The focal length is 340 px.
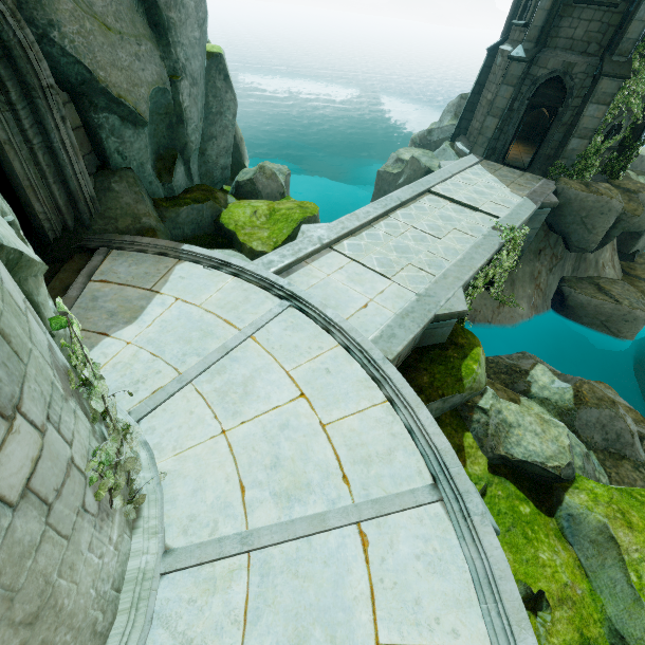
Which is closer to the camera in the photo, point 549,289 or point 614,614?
point 614,614

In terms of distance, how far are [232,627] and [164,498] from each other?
1674 mm

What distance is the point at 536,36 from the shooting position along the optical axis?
13.9 meters

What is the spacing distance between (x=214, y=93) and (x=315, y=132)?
6419cm

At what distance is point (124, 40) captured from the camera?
7.24 meters

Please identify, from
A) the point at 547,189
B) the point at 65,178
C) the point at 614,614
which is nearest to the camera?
the point at 614,614

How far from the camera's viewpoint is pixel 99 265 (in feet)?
25.3

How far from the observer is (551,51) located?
45.6 feet

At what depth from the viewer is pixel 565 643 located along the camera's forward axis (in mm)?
5928

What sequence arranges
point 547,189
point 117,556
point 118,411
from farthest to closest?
point 547,189
point 118,411
point 117,556

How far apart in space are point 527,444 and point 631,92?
14.9m

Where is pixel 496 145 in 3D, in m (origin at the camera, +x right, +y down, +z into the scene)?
(8.30, -8.46, 16.47)

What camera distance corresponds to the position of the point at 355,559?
414 cm

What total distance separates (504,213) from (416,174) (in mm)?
6096

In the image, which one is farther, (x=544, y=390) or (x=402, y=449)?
(x=544, y=390)

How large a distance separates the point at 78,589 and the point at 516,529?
25.1 ft

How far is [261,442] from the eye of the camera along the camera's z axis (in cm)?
508

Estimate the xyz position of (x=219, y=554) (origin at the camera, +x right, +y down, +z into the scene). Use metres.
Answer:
(-1.23, 2.77, 3.98)

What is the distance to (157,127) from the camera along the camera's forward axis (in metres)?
9.07

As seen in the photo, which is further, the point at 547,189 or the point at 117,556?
the point at 547,189

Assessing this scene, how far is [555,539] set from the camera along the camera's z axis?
715cm

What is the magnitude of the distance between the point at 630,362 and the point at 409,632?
70.4 ft

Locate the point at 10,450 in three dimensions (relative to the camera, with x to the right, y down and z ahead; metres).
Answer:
(-1.91, 0.78, 2.01)
